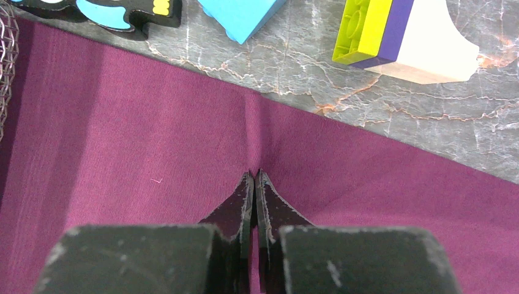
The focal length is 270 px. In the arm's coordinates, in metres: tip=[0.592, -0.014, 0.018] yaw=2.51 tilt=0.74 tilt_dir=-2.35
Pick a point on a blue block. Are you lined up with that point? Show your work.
Blue block: at (242, 15)
Spot straight below the gripper: (254, 175)
Offset right in the image ≈ -0.008 m
Offset up in the image ≈ 0.081 m
Image right, in the arm's axes = (cos(yaw), sin(yaw)) = (cos(2.51), sin(2.51)) = (-0.807, 0.590)
Image up, in the arm's axes = (-sin(yaw), cos(yaw)) = (-0.590, -0.807)
Move = offset right * image right + offset up * image up = -0.008 * (-0.807, 0.590) + 0.081 * (-0.590, -0.807) = (-0.041, -0.070) m
Goal = tip + move = (0.592, -0.014) + (-0.041, -0.070) = (0.551, -0.084) m
Length of the move = sqrt((-0.041)^2 + (-0.070)^2) = 0.081 m
Lined up (within 0.02 m)? 0.081 >= 0.02, so no
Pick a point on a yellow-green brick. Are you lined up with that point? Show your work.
Yellow-green brick: at (366, 12)
Spot straight below the gripper: (254, 175)
Offset right in the image ≈ 0.045 m
Offset up in the image ≈ 0.080 m
Image right, in the arm's axes = (cos(yaw), sin(yaw)) = (cos(2.51), sin(2.51)) = (-0.807, 0.590)
Image up, in the arm's axes = (-sin(yaw), cos(yaw)) = (-0.590, -0.807)
Move = offset right * image right + offset up * image up = 0.045 * (-0.807, 0.590) + 0.080 * (-0.590, -0.807) = (-0.084, -0.038) m
Goal = tip + move = (0.592, -0.014) + (-0.084, -0.038) = (0.508, -0.052) m
Length of the move = sqrt((-0.084)^2 + (-0.038)^2) = 0.092 m
Lined up (within 0.02 m)? 0.092 >= 0.02, so no
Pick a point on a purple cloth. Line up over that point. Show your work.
Purple cloth: at (141, 136)
Spot straight below the gripper: (254, 175)
Offset right in the image ≈ -0.063 m
Offset up in the image ≈ 0.023 m
Image right, in the arm's axes = (cos(yaw), sin(yaw)) = (cos(2.51), sin(2.51)) = (-0.807, 0.590)
Image up, in the arm's axes = (-sin(yaw), cos(yaw)) = (-0.590, -0.807)
Move = offset right * image right + offset up * image up = -0.063 * (-0.807, 0.590) + 0.023 * (-0.590, -0.807) = (0.037, -0.056) m
Goal = tip + move = (0.592, -0.014) + (0.037, -0.056) = (0.629, -0.070) m
Length of the move = sqrt(0.037^2 + (-0.056)^2) = 0.067 m
Lined up before the move (within 0.02 m)? 0.067 >= 0.02, so no
